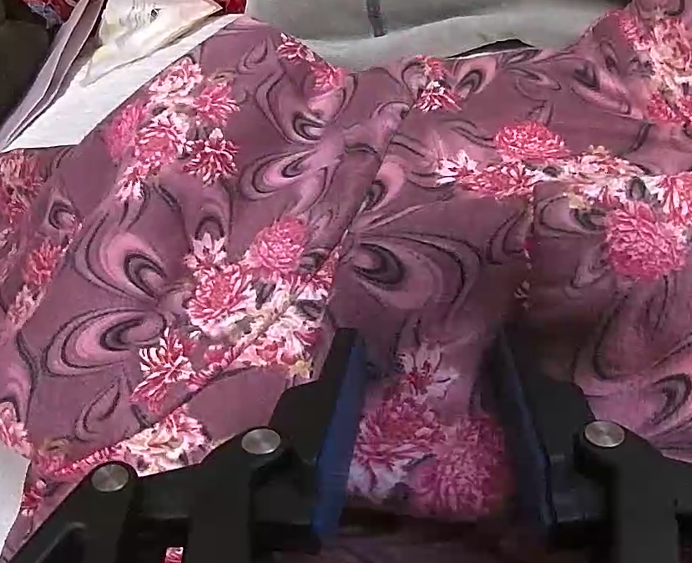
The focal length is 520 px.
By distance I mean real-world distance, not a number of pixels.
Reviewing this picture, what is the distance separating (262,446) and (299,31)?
0.794 feet

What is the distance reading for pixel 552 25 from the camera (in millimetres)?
199

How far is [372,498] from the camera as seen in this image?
0.106 meters

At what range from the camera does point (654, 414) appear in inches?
3.58

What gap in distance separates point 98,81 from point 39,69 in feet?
0.466

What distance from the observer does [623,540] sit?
0.054 meters

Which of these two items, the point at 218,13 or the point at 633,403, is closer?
the point at 633,403

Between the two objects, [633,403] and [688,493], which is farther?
[633,403]

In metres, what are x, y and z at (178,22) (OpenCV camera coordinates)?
(-0.170, -0.239, 0.429)

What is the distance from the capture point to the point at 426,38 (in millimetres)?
229

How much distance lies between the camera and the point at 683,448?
0.083 metres

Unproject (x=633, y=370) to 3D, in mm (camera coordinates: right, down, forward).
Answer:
(62, 22, 99)

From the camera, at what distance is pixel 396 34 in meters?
0.236

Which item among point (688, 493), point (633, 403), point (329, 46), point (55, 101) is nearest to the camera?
point (688, 493)

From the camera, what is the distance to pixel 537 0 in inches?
7.68

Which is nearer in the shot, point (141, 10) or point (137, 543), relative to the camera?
point (137, 543)

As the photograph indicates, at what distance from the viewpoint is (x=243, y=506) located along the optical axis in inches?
2.71

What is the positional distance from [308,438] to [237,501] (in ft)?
0.062

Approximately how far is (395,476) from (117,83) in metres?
0.412

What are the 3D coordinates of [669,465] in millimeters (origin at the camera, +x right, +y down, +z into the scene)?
(49, 31, 65)

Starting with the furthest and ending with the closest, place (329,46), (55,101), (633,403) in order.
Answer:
(55,101)
(329,46)
(633,403)

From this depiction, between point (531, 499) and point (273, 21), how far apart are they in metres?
0.271
